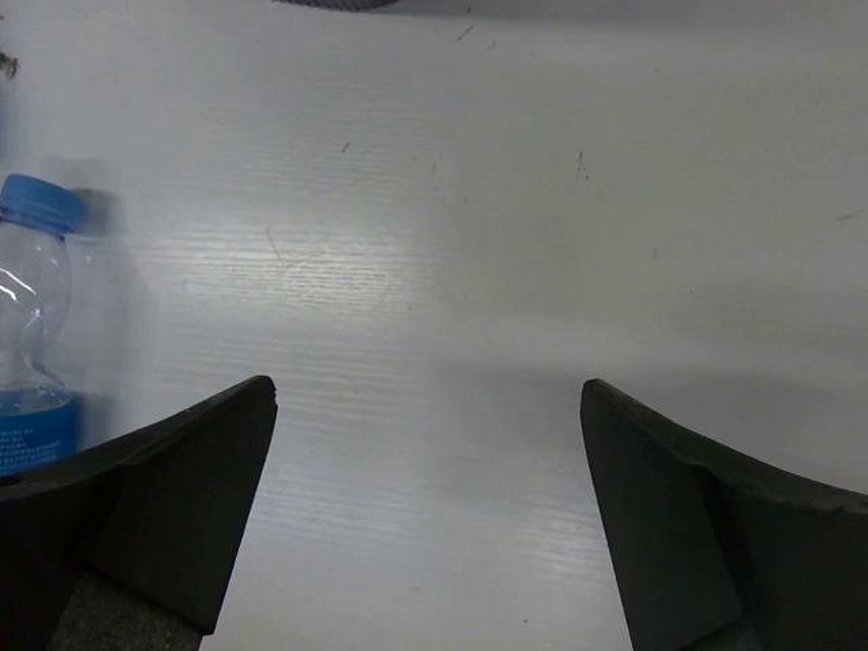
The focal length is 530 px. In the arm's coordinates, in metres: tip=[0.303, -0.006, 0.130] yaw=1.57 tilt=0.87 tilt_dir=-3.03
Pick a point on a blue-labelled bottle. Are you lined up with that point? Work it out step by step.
Blue-labelled bottle: pixel (41, 210)
Spot straight below the gripper: (466, 358)
Offset right in the image ≈ -0.206 m
Offset up in the image ≈ 0.072 m
Image right, in the arm's axes = (cos(yaw), sin(yaw)) = (cos(1.57), sin(1.57)) = (0.001, 1.000)
Image up, in the arm's axes = (-sin(yaw), cos(yaw)) = (-1.000, 0.001)
Move = offset right × image right + offset up × image up = -0.206 × (0.001, 1.000) + 0.072 × (-1.000, 0.001) = (-0.072, -0.206) m
Goal = tip + move = (0.303, -0.006) + (-0.072, -0.206) = (0.231, -0.212) m
Length of the move = √((-0.072)² + (-0.206)²) = 0.218 m
Lined up (within 0.02 m)? 0.218 ≥ 0.02, so no
